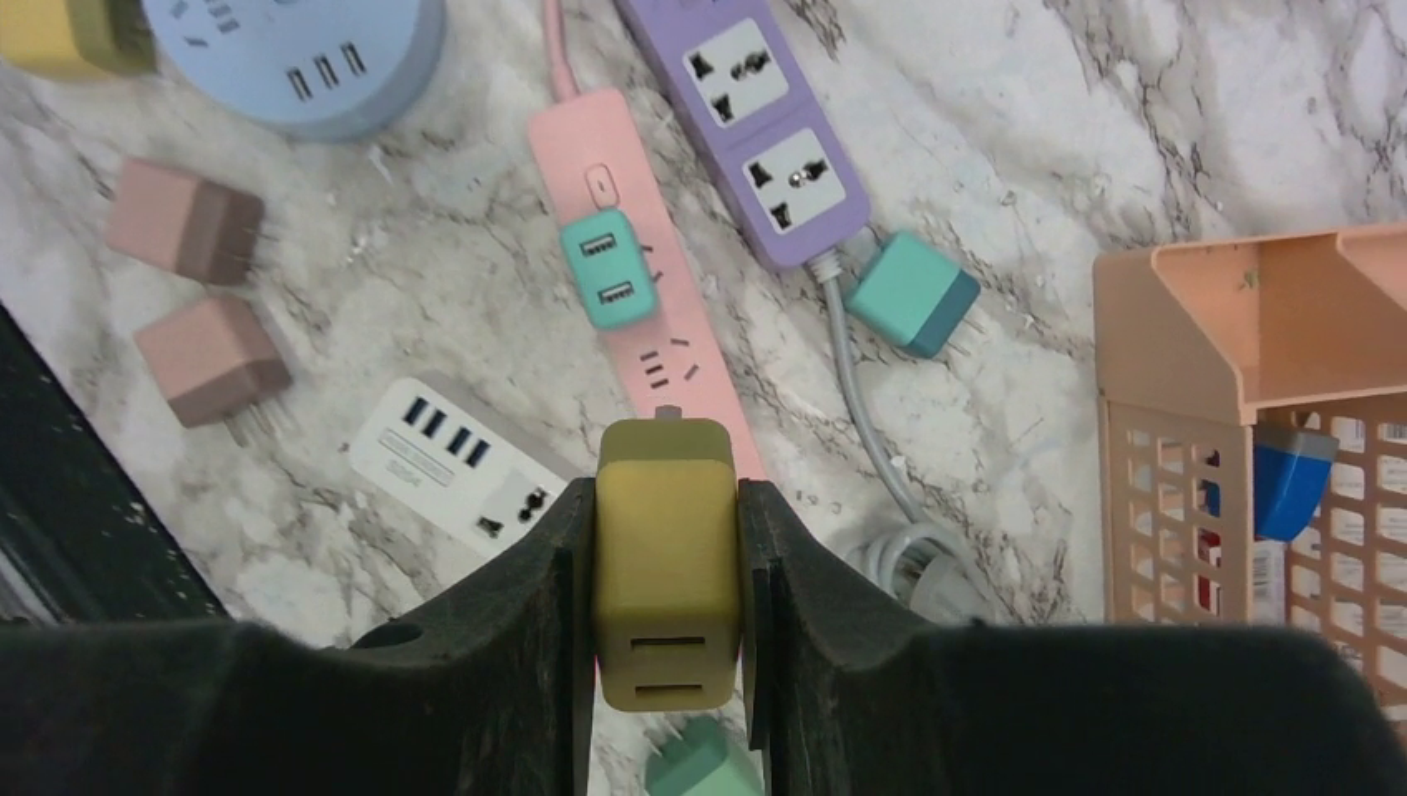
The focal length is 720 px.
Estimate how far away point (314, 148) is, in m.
0.32
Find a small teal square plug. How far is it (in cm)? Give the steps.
Pixel: (603, 252)
Edge pixels: (590, 217), (630, 325)
Span in the image = √((630 − 590)² + (325 − 217)²) = 115 px
True span ≈ 4.0 cm
Distance = focal length × true span / span in the image = 720 × 4.0 / 115 = 25.0 cm
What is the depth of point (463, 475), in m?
0.31
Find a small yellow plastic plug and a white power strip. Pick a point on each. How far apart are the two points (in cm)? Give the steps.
Small yellow plastic plug: at (666, 612), depth ≈ 11.7 cm
White power strip: at (442, 451), depth ≈ 30.4 cm
Offset across the image ≈ 10.7 cm
Depth offset = 30.4 − 11.7 = 18.7 cm
Straight-line distance = √(offset across the image² + depth offset²) = √(10.7² + 18.7²) = 21.5 cm
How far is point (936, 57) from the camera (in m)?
0.33
